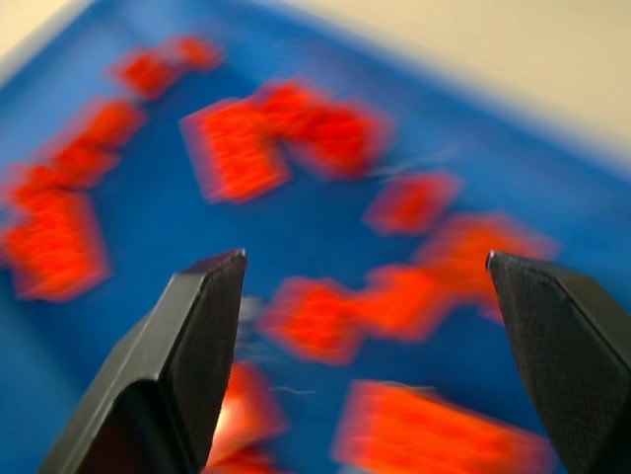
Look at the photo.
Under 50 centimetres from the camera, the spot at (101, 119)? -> yes
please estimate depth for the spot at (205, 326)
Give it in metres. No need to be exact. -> ~0.07 metres
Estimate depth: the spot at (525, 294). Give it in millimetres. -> ~85 millimetres
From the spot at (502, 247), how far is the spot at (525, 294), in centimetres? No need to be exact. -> ~8 centimetres
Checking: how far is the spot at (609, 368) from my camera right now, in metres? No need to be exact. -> ~0.06 metres
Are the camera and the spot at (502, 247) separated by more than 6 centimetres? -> yes
